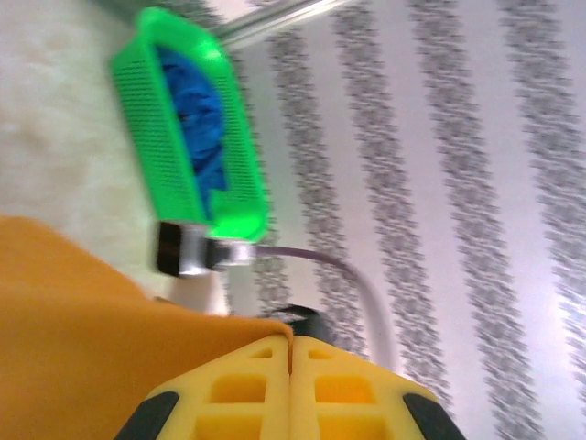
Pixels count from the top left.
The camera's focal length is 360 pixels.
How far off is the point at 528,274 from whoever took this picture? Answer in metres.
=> 0.598 metres from the camera.
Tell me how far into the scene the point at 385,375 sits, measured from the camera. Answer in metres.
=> About 0.071 metres from the camera.
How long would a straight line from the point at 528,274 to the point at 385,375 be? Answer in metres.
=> That's roughly 0.656 metres.
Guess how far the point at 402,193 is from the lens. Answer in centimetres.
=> That's 65.8 centimetres.
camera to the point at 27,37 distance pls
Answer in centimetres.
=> About 41.1 centimetres from the camera.
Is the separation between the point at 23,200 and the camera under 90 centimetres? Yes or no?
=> Yes
